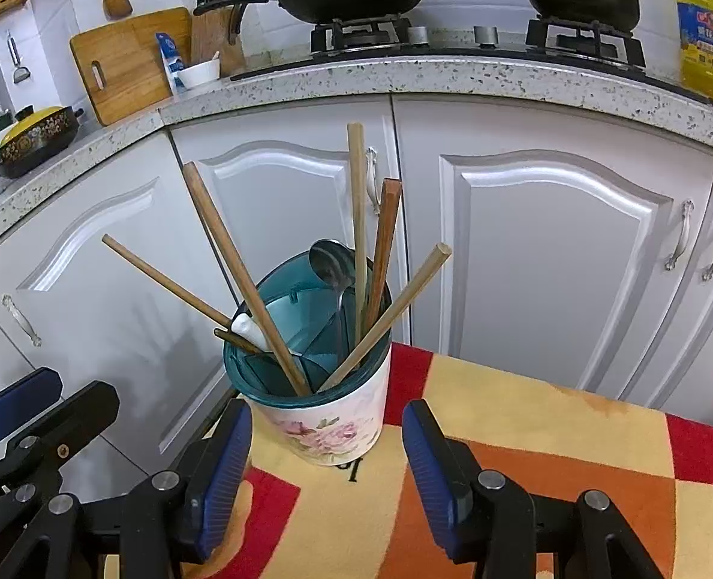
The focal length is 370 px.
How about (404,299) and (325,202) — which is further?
(325,202)

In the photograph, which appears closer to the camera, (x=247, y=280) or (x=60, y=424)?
(x=60, y=424)

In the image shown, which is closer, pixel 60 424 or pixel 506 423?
pixel 60 424

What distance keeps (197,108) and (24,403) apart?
56.0 cm

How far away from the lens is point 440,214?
51.6cm

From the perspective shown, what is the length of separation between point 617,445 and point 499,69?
1.284 ft

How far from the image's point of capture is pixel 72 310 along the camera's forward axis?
49.5cm

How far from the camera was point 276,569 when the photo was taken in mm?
218

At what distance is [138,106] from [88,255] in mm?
499

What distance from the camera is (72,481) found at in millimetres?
495

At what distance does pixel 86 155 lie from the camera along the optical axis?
449 millimetres

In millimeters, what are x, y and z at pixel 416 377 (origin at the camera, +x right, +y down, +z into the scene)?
(59, 85, 351)

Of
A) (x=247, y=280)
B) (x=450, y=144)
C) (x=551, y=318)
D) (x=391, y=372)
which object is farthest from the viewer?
(x=551, y=318)

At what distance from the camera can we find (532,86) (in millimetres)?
326

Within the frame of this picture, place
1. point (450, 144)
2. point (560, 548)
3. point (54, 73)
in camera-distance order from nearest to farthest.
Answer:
1. point (560, 548)
2. point (450, 144)
3. point (54, 73)

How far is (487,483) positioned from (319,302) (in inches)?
9.14

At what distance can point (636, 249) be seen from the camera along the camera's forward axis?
39.8 centimetres

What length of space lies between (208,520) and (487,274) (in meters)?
0.54

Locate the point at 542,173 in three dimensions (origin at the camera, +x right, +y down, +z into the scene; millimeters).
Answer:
(236, -148, 410)

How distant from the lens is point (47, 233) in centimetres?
42.9

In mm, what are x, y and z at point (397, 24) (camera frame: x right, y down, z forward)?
(95, -528, 594)

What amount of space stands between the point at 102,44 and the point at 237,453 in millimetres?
1035

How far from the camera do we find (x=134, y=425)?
0.65 m
